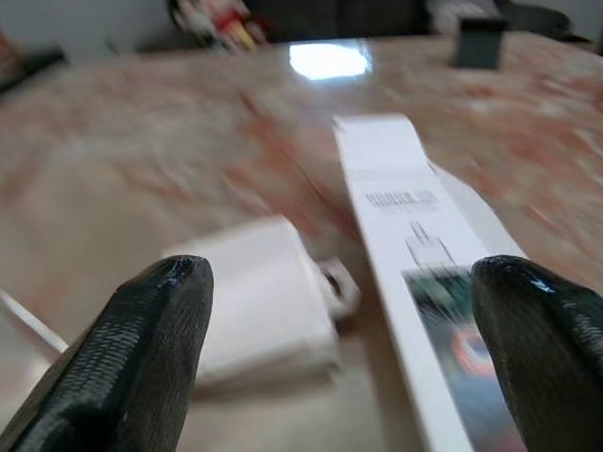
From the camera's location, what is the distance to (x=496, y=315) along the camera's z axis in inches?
3.59

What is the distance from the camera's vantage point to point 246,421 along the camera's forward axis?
189 mm

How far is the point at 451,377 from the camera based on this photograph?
15.7cm

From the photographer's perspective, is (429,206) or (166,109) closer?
(429,206)

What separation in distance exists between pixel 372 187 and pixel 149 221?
0.558 ft

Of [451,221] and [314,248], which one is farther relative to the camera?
[314,248]

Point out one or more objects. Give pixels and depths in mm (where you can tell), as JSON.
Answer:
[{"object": "small white folded packet", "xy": [267, 311]}, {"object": "box", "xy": [417, 252], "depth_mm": 216}]

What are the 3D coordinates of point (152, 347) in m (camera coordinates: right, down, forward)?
(-0.022, 0.018, 0.066)

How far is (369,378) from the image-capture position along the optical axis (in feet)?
0.663

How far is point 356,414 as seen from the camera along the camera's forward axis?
0.617 ft

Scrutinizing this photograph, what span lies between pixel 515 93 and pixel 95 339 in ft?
1.859

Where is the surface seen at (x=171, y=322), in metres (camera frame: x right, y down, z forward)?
(-0.022, 0.016, 0.076)

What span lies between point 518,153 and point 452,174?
74 millimetres

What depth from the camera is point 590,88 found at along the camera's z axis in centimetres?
53.3

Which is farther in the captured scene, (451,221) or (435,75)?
(435,75)

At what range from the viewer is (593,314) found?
6.7 centimetres

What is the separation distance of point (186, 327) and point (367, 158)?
0.756 feet

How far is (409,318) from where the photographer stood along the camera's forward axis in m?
0.181
